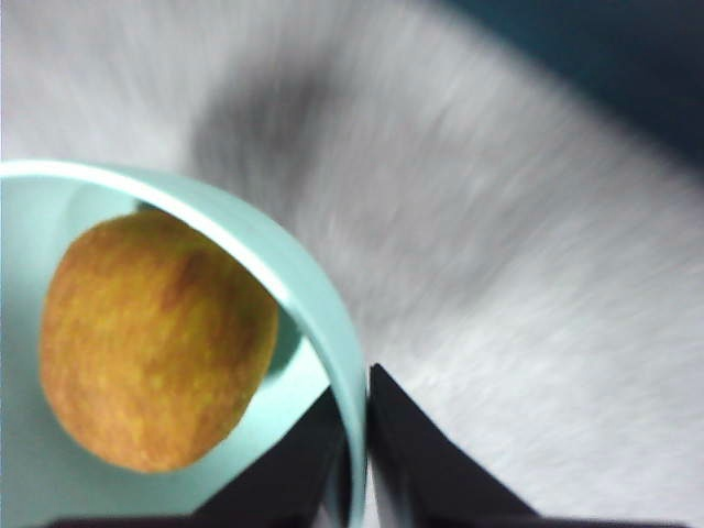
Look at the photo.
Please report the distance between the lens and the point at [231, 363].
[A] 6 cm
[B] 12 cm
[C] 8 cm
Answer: B
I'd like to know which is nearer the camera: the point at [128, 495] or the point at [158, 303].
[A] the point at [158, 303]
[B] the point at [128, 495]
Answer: A
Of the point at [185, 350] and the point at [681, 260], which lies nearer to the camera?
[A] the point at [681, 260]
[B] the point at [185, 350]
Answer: B
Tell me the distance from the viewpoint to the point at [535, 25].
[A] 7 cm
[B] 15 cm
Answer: B
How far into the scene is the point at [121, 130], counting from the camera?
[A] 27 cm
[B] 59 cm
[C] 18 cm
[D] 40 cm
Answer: C
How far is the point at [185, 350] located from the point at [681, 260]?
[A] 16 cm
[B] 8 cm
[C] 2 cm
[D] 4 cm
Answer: A
